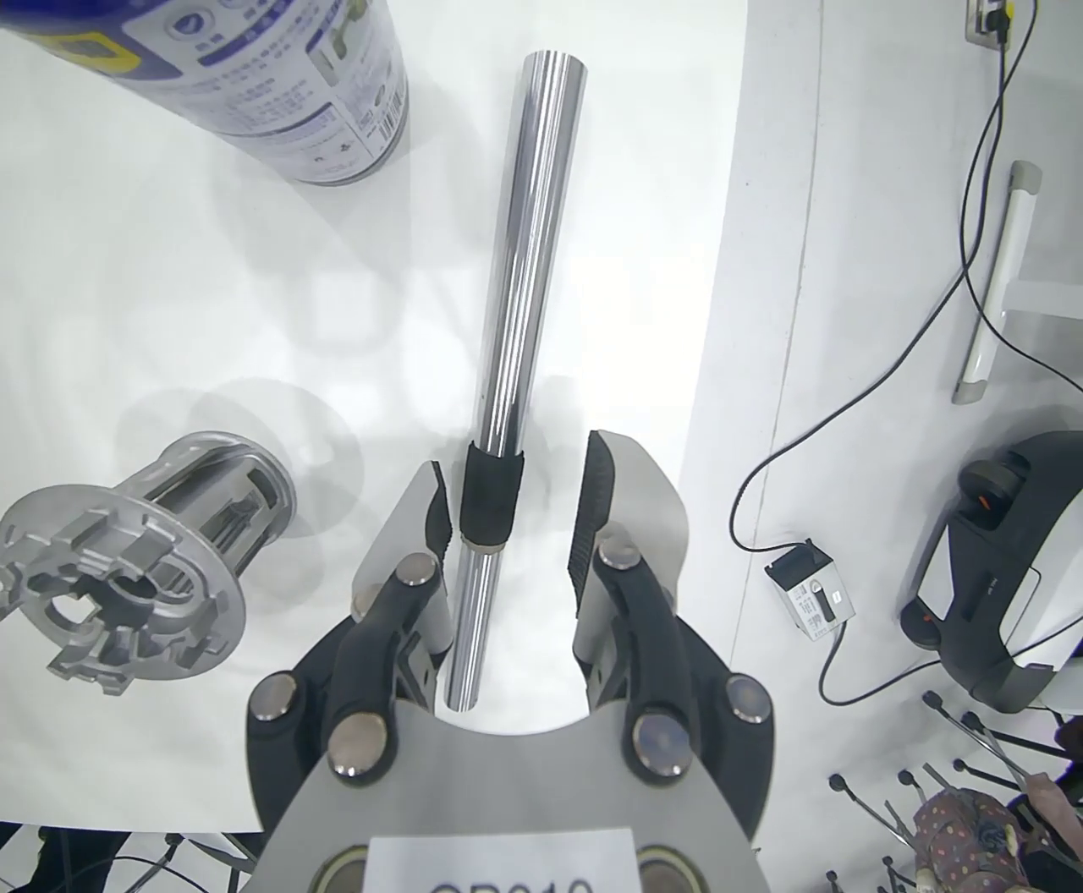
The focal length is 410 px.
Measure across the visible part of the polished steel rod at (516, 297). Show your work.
Physical size: about 23.6 cm
Endpoints: (450, 710), (556, 51)
Apparent size = sqrt((556 - 450)^2 + (710 - 51)^2) = 667 px
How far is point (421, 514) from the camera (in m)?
0.102
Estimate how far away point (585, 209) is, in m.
0.121
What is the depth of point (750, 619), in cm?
98.8
